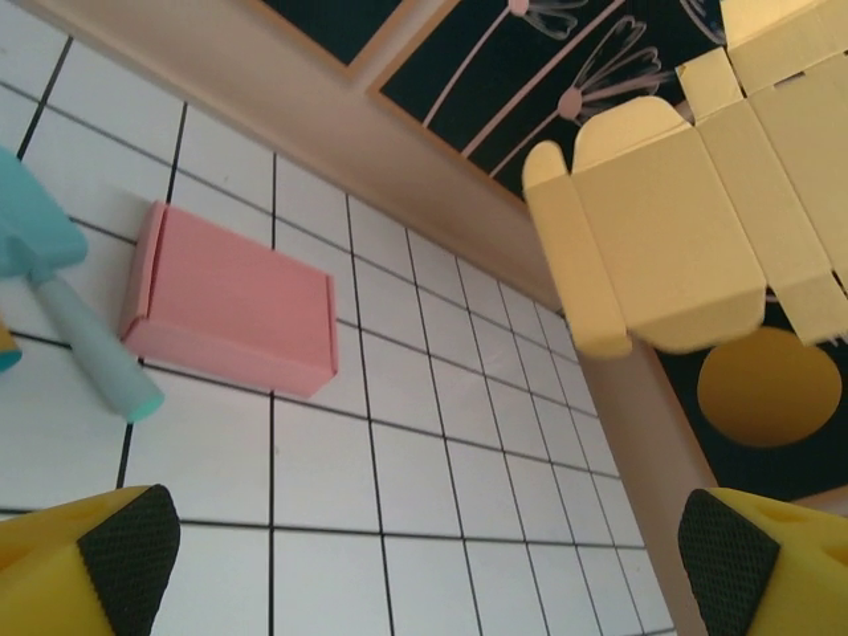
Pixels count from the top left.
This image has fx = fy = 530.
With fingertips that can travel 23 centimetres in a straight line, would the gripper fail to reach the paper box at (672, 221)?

yes

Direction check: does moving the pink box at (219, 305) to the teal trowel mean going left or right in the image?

left

